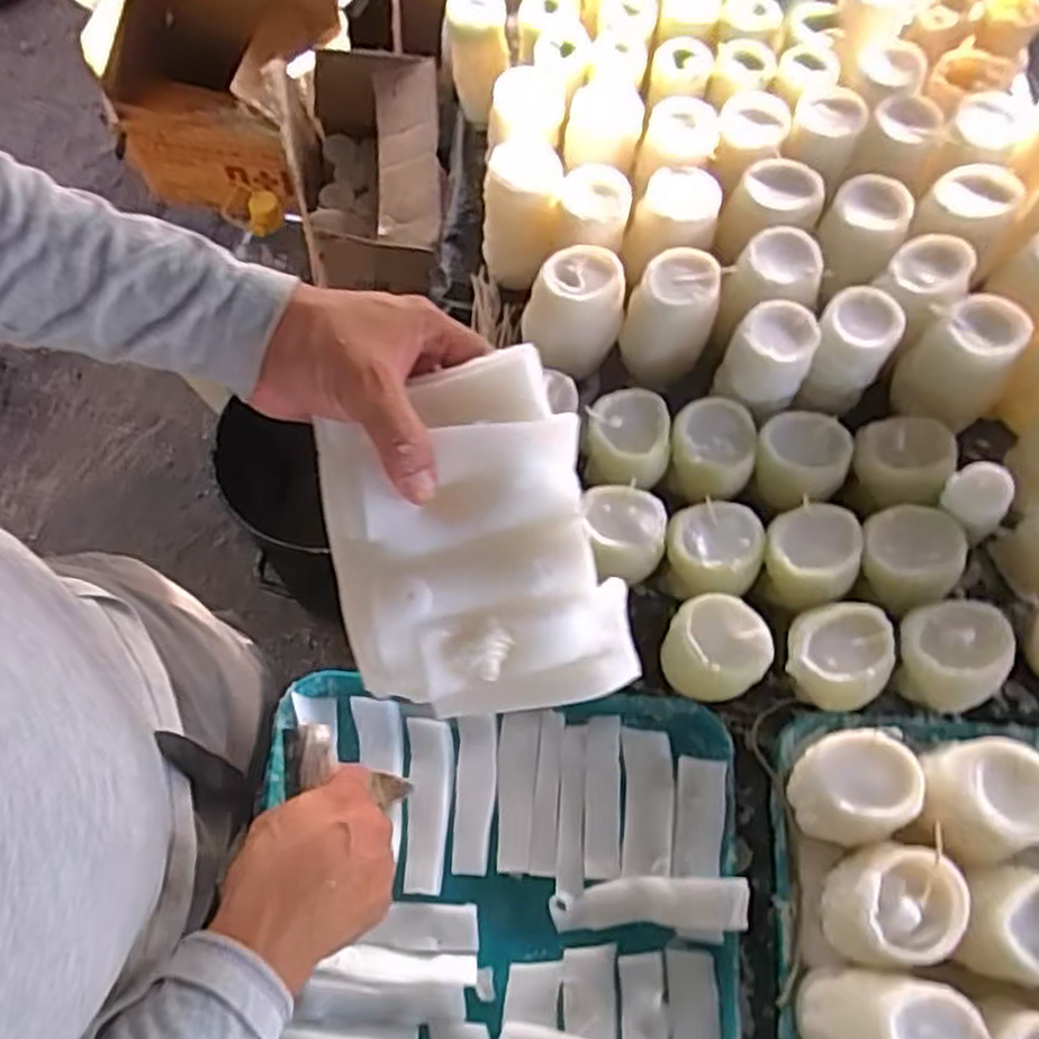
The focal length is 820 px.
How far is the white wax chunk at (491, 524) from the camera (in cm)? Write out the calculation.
Edge pixels: (423, 376), (517, 712)
Real size ≈ 17.3 cm
Size in pixels = √((517 − 423)² + (712 − 376)²) = 349 px
Depth = focal length × real size / size in pixels = 820 × 17.3 / 349 = 40.6 cm
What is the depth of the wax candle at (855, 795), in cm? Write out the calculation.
Edge pixels: (785, 788), (924, 788)
Real size ≈ 9.4 cm
Size in pixels = 924 − 785 = 139 px
Depth = focal length × real size / size in pixels = 820 × 9.4 / 139 = 55.5 cm
